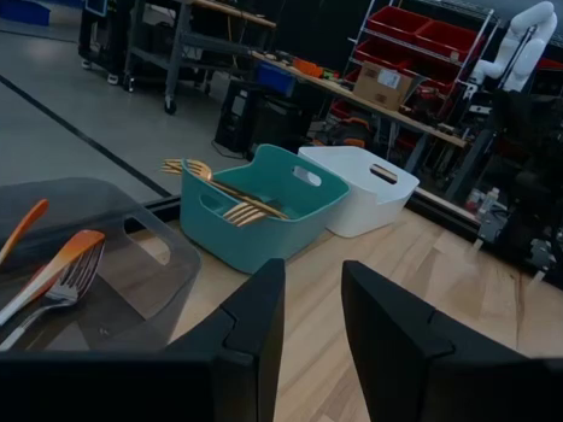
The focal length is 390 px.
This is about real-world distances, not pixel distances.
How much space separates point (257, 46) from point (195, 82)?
853 mm

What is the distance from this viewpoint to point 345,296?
0.325ft

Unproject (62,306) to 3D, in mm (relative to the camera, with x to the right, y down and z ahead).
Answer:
(-164, 71, 289)

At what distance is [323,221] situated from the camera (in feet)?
1.51

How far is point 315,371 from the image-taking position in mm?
320

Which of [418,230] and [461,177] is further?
[461,177]

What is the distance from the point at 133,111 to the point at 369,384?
11.713 feet

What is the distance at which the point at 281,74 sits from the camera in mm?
3384

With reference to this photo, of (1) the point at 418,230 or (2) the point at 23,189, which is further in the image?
(1) the point at 418,230

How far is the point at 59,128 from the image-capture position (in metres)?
2.58

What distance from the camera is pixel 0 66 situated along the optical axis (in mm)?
3211

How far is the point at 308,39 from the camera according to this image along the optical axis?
13.779 ft

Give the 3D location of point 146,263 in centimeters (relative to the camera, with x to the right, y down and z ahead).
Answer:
(-12.0, 4.7, 34.7)

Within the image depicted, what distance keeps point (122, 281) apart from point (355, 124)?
8.480ft

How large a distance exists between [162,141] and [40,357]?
3097 millimetres

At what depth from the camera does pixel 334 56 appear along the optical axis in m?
4.14

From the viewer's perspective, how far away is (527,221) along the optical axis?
659 mm

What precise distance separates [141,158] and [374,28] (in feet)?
8.65

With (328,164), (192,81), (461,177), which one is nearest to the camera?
(328,164)

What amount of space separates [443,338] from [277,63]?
3236 millimetres

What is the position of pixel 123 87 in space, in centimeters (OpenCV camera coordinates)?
(-153.4, -120.0, 378.4)

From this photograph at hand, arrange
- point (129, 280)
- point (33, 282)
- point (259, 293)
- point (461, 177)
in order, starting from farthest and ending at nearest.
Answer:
point (461, 177) > point (129, 280) > point (33, 282) > point (259, 293)

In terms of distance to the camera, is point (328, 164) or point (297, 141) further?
point (297, 141)
